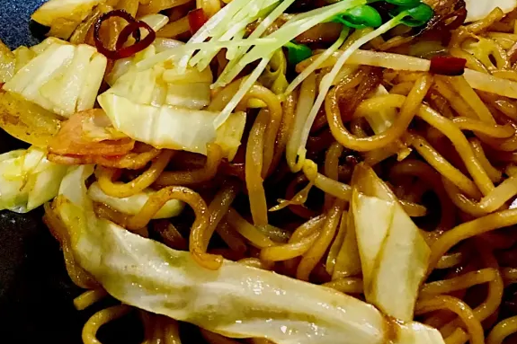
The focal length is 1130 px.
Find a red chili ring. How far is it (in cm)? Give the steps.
Location: (123, 35)
Edges: (93, 35), (155, 36)
Size in the image = √((155 − 93)² + (36 − 35)²) = 62 px
Actual size ≈ 1.5 cm
Distance from the camera = focal length × actual size / size in the image = 1130 × 1.5 / 62 = 27.3 cm
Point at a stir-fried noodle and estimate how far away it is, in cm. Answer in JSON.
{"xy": [343, 153], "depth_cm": 25.4}
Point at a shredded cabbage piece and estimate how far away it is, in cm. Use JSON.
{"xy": [252, 303], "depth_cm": 23.4}
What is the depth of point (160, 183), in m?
0.25
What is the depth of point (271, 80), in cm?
25.6
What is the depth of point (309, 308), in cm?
23.3
